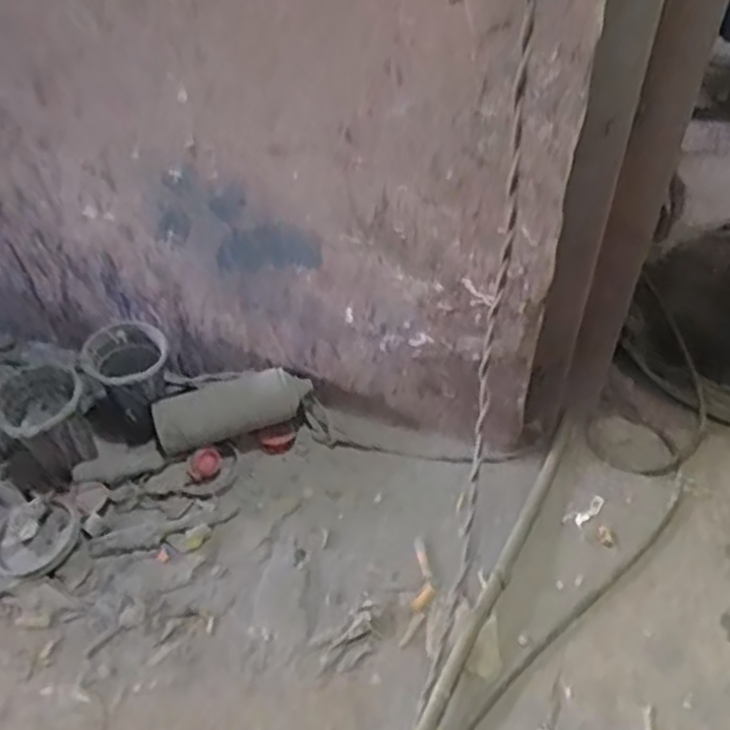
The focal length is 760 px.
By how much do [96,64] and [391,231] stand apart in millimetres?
340

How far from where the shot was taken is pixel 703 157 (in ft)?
5.087

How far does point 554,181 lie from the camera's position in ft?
2.146

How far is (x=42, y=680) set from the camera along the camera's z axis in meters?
0.789

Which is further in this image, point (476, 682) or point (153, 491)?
point (153, 491)

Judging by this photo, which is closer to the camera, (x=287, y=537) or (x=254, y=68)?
(x=254, y=68)

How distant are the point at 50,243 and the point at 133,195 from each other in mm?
141

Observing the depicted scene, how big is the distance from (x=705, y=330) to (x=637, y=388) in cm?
18.0

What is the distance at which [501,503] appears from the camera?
3.031 feet

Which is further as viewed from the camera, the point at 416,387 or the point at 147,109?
the point at 416,387

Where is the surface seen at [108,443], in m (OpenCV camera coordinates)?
(-0.323, 0.099, 0.972)

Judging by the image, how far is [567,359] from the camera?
2.960ft

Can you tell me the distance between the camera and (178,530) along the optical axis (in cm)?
89.7

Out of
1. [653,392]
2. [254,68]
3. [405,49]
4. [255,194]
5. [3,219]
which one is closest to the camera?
[405,49]

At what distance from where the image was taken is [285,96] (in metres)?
0.684

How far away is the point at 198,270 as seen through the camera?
905mm

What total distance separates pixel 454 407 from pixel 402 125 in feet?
1.291

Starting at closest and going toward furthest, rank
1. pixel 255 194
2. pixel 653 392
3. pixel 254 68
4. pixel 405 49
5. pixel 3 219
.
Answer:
pixel 405 49, pixel 254 68, pixel 255 194, pixel 3 219, pixel 653 392

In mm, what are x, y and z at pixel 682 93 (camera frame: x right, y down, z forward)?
(268, -229, 637)

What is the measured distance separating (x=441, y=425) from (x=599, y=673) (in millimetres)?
339

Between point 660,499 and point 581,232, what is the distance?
0.370 meters

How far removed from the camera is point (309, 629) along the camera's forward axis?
31.99 inches

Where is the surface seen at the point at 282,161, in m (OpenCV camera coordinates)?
(-0.079, -0.194, 0.732)
